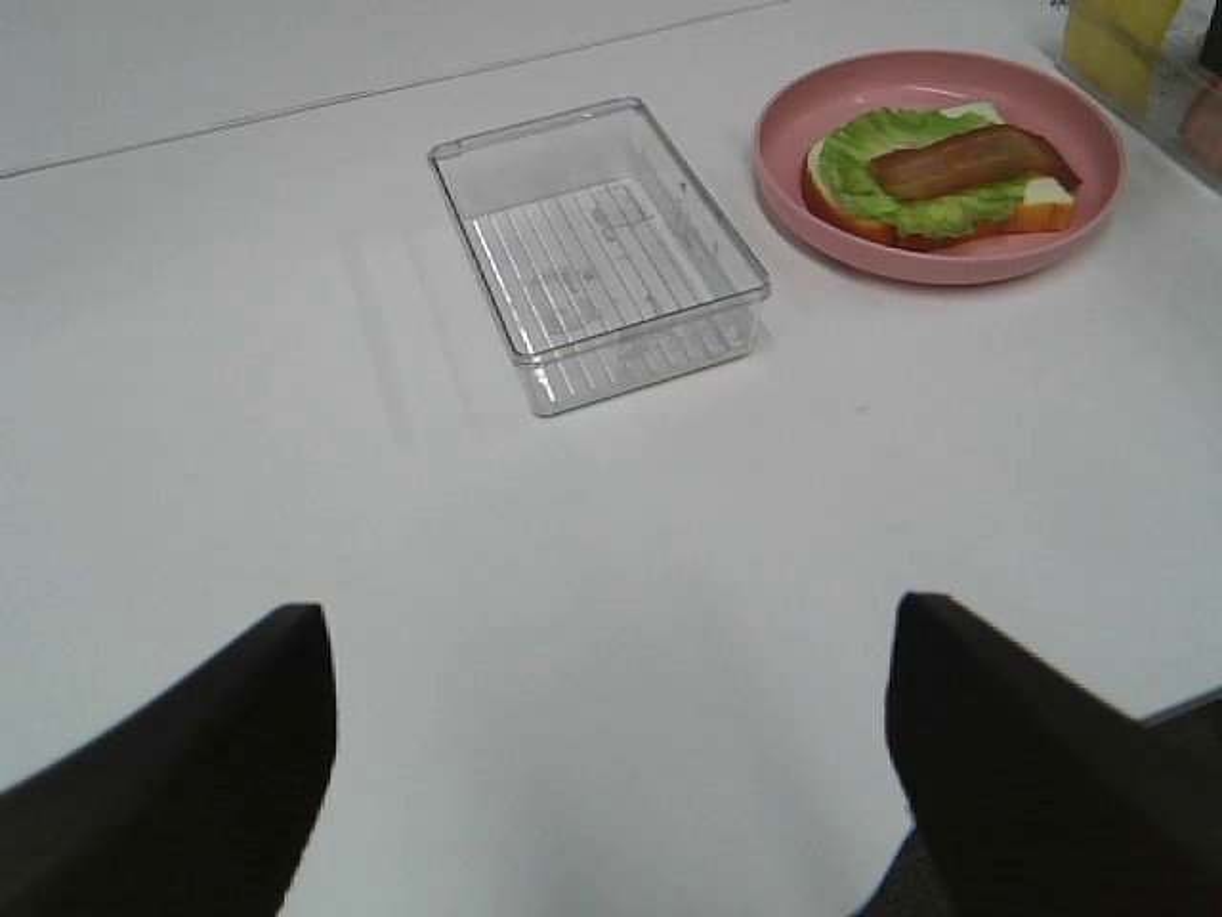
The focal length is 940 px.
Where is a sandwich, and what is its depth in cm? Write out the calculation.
Pixel: (948, 176)
Endpoints: (802, 187), (1070, 166)
Size in pixels = sqrt((1070 - 802)^2 + (187 - 166)^2) = 269 px
Real size ≈ 15.3 cm
Distance = focal length * real size / size in pixels = 940 * 15.3 / 269 = 53.5 cm
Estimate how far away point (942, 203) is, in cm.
52.6
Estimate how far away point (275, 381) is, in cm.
50.0
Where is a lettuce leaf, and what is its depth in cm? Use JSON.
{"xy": [881, 132], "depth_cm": 57.1}
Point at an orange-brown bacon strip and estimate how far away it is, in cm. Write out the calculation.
Pixel: (999, 151)
Endpoints: (867, 168), (1060, 155)
Size in pixels = sqrt((1060 - 867)^2 + (168 - 155)^2) = 193 px
Real size ≈ 11.1 cm
Distance = focal length * real size / size in pixels = 940 * 11.1 / 193 = 54.1 cm
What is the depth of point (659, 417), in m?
0.471
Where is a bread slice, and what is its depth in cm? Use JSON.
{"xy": [1045, 211], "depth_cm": 52.7}
